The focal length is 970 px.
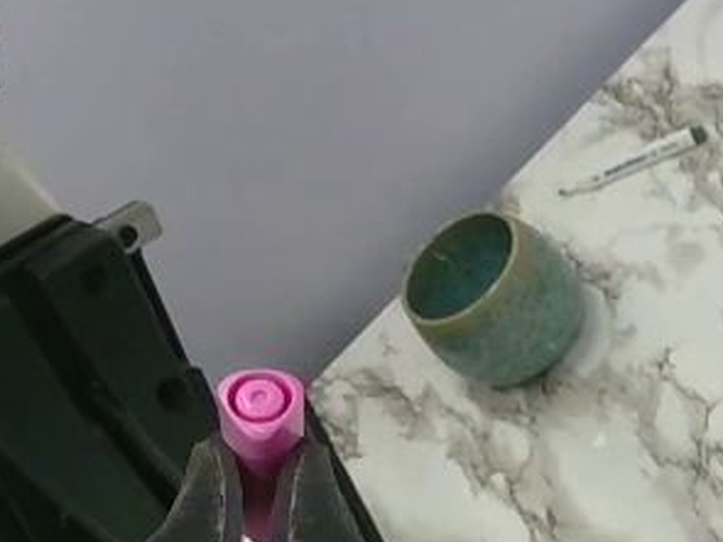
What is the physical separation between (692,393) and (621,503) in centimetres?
7.6

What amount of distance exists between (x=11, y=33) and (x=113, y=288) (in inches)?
19.32

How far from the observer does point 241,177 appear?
751 millimetres

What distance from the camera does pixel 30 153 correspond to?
68.9 centimetres

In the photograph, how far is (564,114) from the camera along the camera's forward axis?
81.9 centimetres

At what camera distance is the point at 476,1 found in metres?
0.752

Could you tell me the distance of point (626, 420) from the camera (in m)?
0.578

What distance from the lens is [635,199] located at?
2.238 feet

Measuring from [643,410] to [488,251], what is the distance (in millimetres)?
150

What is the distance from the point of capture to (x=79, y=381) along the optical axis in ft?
0.726

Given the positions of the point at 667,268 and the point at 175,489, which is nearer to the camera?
the point at 175,489

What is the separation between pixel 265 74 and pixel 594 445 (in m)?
0.355

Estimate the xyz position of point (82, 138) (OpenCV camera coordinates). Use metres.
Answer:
(-0.203, -0.096, 0.697)

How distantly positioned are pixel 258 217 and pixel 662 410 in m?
0.352

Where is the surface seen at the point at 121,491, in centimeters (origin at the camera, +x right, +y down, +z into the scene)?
(-5.4, 5.0, 21.2)

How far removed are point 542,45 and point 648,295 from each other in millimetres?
257

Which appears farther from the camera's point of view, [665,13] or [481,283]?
[665,13]

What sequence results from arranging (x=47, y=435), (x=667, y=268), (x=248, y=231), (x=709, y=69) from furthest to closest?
(x=248, y=231), (x=709, y=69), (x=667, y=268), (x=47, y=435)

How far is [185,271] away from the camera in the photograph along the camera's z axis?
77.0cm

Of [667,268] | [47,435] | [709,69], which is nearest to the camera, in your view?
[47,435]

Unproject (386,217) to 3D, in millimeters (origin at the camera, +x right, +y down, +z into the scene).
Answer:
(19, -44, 807)

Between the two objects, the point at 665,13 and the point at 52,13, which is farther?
the point at 665,13

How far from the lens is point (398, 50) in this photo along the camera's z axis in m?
0.748
